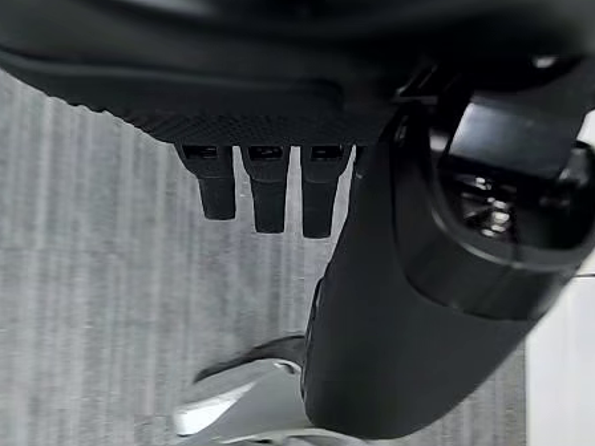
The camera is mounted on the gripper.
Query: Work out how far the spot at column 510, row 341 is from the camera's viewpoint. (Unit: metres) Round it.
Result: about 0.07 metres
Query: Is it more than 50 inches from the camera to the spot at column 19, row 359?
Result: no
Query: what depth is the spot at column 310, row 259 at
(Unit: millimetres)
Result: about 589 millimetres
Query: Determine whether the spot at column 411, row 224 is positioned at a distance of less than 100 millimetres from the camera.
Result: yes
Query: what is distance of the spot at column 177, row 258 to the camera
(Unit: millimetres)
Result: about 567 millimetres
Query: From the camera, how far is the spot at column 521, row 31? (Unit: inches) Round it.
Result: about 2 inches
